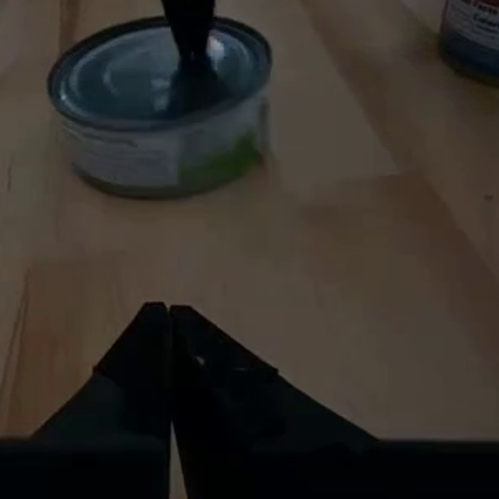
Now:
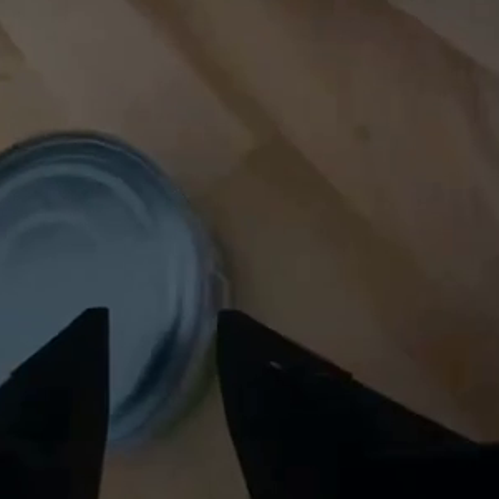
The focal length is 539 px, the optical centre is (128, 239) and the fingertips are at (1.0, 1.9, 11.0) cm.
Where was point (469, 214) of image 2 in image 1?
out of view
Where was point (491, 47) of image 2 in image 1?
out of view
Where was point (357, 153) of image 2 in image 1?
[479, 207]
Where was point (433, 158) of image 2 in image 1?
out of view
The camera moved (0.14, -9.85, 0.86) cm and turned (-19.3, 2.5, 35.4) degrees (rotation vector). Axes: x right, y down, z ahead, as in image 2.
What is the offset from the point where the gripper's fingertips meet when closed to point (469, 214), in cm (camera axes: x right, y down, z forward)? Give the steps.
Match in image 1: out of view, so can't triangulate
Estimated depth ≈ 12.5 cm
Right of the camera = (x − centre x) × depth ÷ focal length = (469 − 128) × 12.5 ÷ 539 = 7.9 cm
Down from the camera = (y − centre y) × depth ÷ focal length = (214 − 239) × 12.5 ÷ 539 = -0.6 cm
From the fingertips = (right, down, depth) − fingertips = (7.9, -0.6, 12.5) − (1.0, 1.9, 11.0) = (6.9, -2.5, 1.5) cm
Is that point where the fingertips would close? no
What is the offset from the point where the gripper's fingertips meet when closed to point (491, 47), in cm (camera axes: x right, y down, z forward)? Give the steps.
Match in image 1: out of view, so can't triangulate
Estimated depth ≈ 13.2 cm
Right of the camera = (x − centre x) × depth ÷ focal length = (491 − 128) × 13.2 ÷ 539 = 8.9 cm
Down from the camera = (y − centre y) × depth ÷ focal length = (47 − 239) × 13.2 ÷ 539 = -4.7 cm
From the fingertips = (right, down, depth) − fingertips = (8.9, -4.7, 13.2) − (1.0, 1.9, 11.0) = (7.9, -6.6, 2.2) cm
Is that point where the fingertips would close? no
